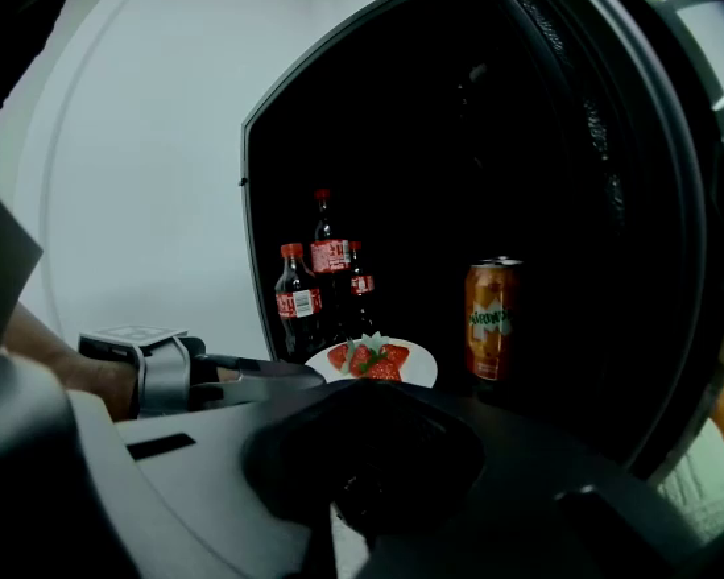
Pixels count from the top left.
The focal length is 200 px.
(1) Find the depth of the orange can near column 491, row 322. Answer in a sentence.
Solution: The camera's distance to the orange can near column 491, row 322 comes out to 5.9 in.
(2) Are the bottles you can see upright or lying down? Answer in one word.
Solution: Upright
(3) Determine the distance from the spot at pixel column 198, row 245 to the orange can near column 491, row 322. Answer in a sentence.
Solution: The distance separating the spot at pixel column 198, row 245 and the orange can near column 491, row 322 is roughly 25.6 in.
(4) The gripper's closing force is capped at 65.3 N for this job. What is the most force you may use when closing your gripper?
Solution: The closing force is capped at 65.3 N.
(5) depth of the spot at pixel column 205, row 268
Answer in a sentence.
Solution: The spot at pixel column 205, row 268 has a depth from the camera of 18.6 in.
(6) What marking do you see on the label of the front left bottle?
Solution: It has a white barcode patch on a red label.
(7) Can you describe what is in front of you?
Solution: I am looking into a dark compartment with a pale surface to its left. Inside are three bottles of dark drink with red caps, a drink can, and a white plate of strawberries. Parts of a gripper fill the bottom of the view.
